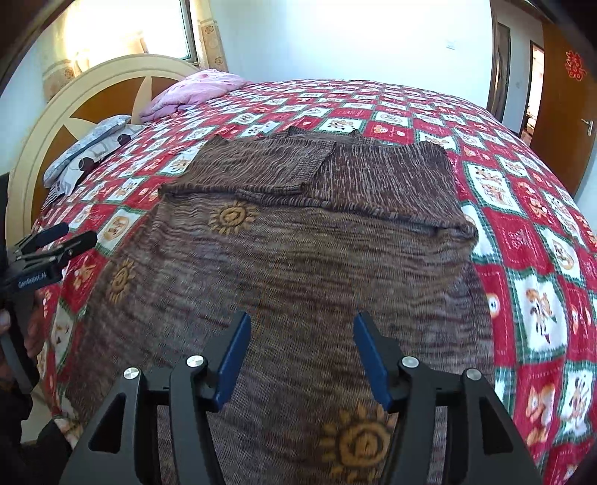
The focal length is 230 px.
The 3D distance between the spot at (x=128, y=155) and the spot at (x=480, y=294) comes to 88.6 cm.
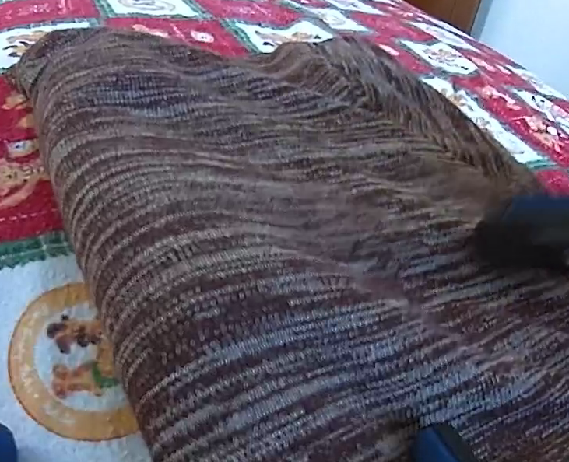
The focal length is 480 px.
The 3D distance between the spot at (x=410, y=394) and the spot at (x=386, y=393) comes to 0.8 cm.
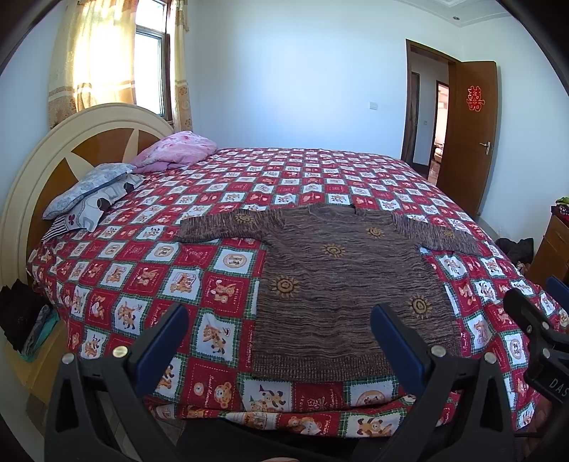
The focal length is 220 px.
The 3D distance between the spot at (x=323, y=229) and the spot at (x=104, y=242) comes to 64.7 cm.
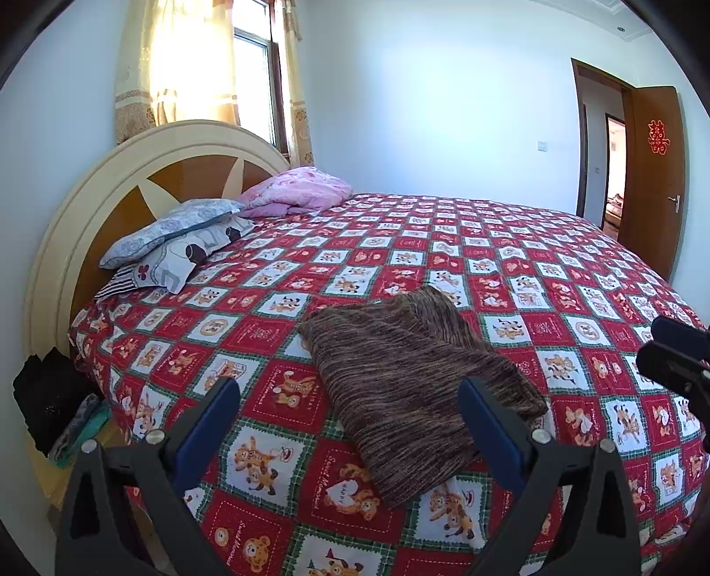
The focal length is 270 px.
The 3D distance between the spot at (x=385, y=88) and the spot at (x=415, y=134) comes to 49.5 cm.
